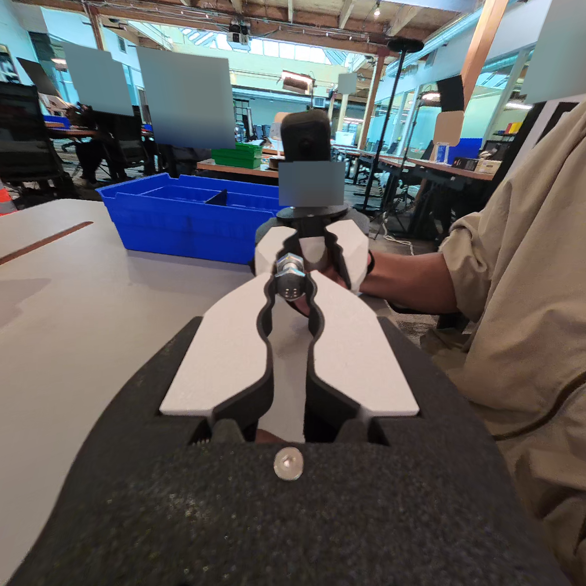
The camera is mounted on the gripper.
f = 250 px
In terms of depth, which comes first from the camera: the bolt near (289, 287) or the worktop near (79, 301)? Reply in plain English.

The bolt is in front.

Estimate the extra distance from the camera to the spot at pixel (78, 411) compared with the spot at pixel (194, 388). Reply in plain English.

Close to 0.132 meters.

Can you tell me which is farther away, the spot at pixel (185, 197) or the spot at pixel (501, 113)? Reply in plain English.

It's the spot at pixel (501, 113).

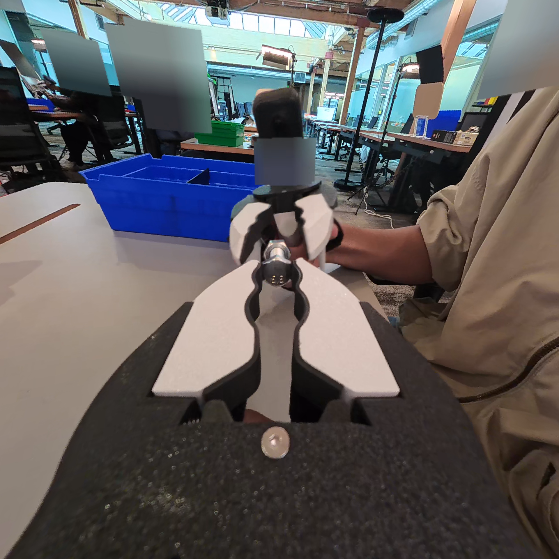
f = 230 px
In terms of depth, which comes first from the camera: the dark divider near (201, 178) or the spot at pixel (256, 211)? Reply in plain English.

The spot at pixel (256, 211) is in front.

Can you tell me which is farther away, the spot at pixel (444, 143) or the beige jacket near (499, 272)? Reply in plain English.

It's the spot at pixel (444, 143).

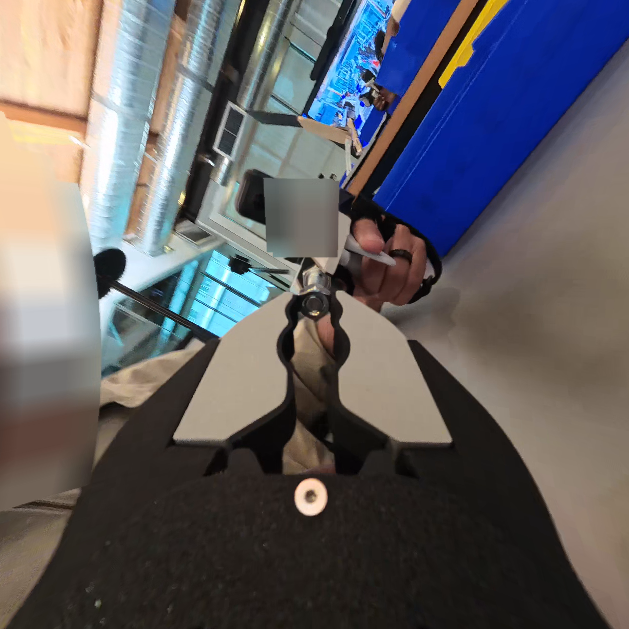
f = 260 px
In terms of depth, which comes first from the camera: the spot at pixel (186, 293) or the spot at pixel (543, 481)? Reply in plain English.

The spot at pixel (543, 481) is in front.

Can you tell me which is farther away, the blue bin near (493, 136) or the nut near (313, 304)? Reply in plain English.

It's the blue bin.

